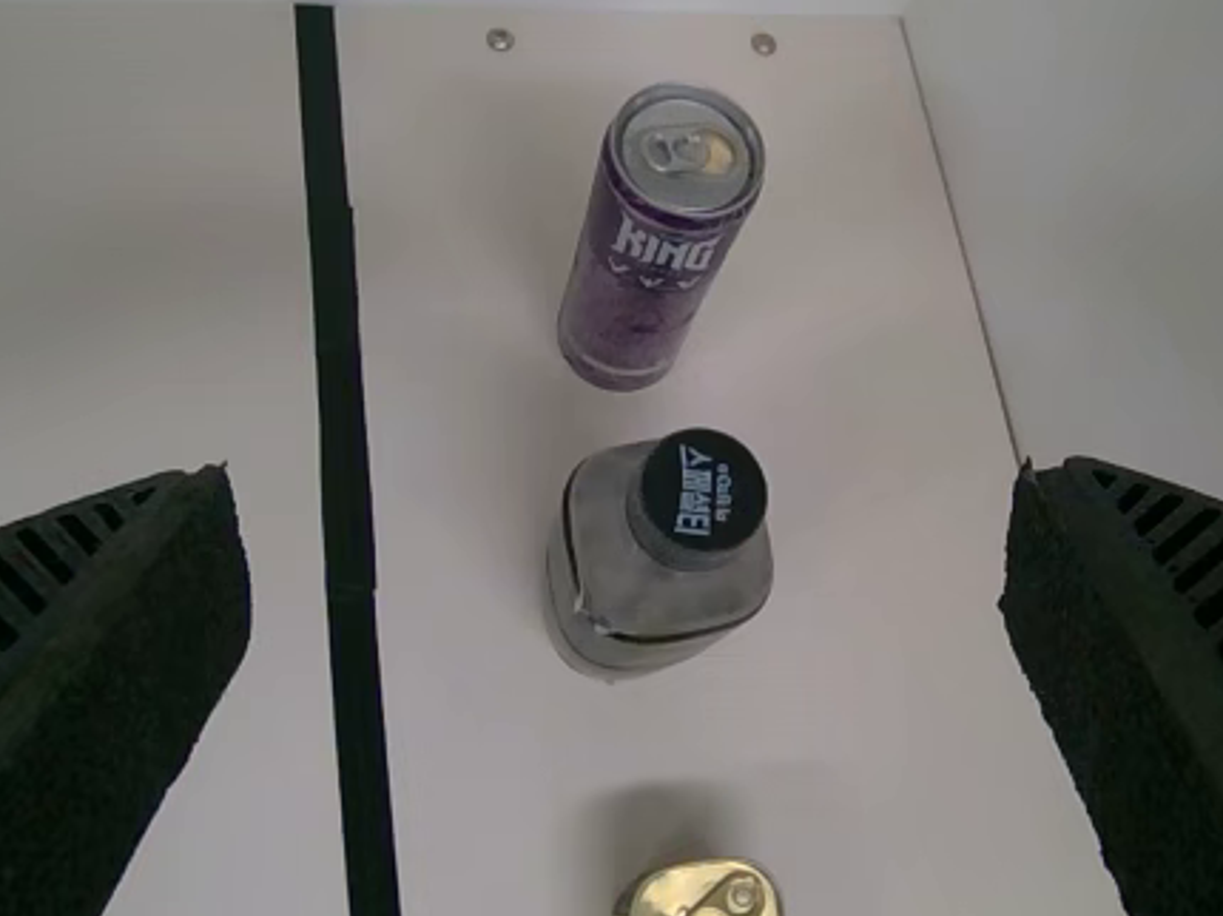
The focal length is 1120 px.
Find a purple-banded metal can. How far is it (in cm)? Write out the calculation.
Position in the image: (678, 189)
Opposite edges: (586, 221), (724, 257)
Span in pixels = √((724 - 586)² + (257 - 221)²) = 143 px
True span ≈ 5.2 cm
Depth = focal length × true span / span in pixels = 1120 × 5.2 / 143 = 40.7 cm
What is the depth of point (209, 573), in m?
0.102
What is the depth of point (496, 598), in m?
0.463
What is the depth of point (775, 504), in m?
0.508
